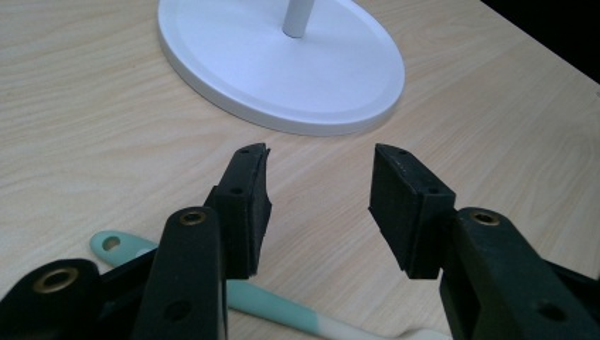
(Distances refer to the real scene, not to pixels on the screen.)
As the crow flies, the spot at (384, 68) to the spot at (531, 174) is 0.156 metres.
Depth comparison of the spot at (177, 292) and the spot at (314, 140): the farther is the spot at (314, 140).
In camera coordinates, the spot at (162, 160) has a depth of 0.168 metres.
